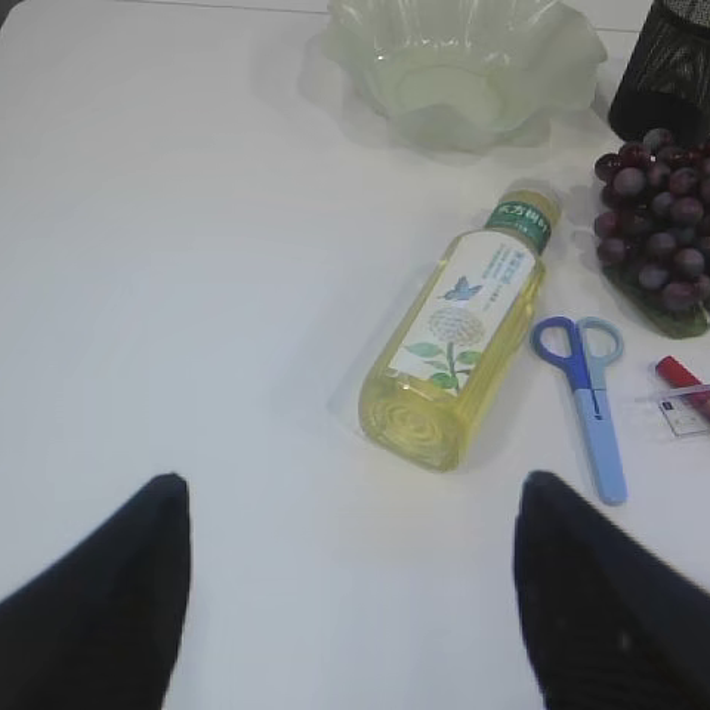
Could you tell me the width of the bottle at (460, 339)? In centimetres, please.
6.1 centimeters.
